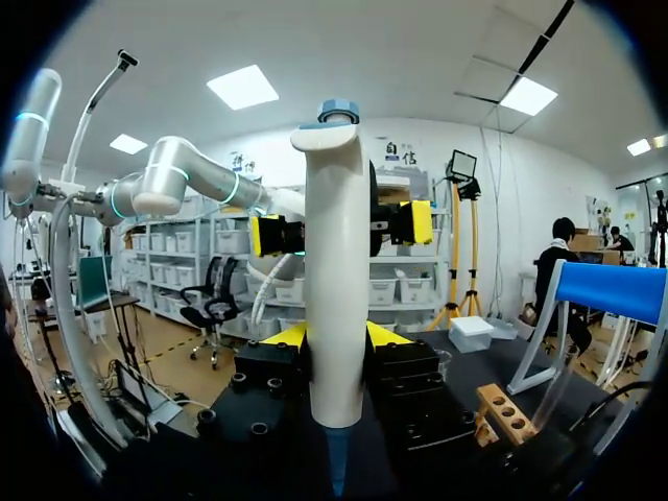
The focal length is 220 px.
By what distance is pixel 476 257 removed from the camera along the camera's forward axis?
70.79 inches

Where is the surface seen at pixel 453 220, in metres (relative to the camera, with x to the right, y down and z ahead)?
(0.966, -0.193, 1.665)

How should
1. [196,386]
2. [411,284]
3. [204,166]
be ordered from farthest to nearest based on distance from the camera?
[411,284] → [196,386] → [204,166]

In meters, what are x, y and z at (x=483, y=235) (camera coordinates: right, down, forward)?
(1.693, -0.098, 2.165)

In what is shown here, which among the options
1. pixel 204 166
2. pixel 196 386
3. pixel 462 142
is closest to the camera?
pixel 204 166

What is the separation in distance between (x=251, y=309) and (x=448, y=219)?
213.6 centimetres

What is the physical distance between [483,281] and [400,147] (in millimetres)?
1847

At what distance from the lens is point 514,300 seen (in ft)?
6.78

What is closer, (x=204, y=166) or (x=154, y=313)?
(x=204, y=166)

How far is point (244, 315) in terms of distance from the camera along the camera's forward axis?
1.99 m

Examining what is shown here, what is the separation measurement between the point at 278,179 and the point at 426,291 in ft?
6.72

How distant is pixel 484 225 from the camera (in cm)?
216.5

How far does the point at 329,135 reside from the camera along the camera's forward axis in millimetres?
71

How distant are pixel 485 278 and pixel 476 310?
39.8 cm

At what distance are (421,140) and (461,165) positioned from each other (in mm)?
961

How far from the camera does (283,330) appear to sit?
195.3cm

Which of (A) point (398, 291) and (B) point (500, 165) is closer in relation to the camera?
(A) point (398, 291)

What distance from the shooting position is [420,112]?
2.17 meters

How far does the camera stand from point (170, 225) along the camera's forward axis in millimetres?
2527

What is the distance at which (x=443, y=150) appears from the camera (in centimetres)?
226.2

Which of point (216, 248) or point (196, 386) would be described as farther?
point (216, 248)

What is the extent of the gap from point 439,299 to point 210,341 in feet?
7.47

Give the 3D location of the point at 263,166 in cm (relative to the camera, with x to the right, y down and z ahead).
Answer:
(-94.2, -97.6, 255.5)
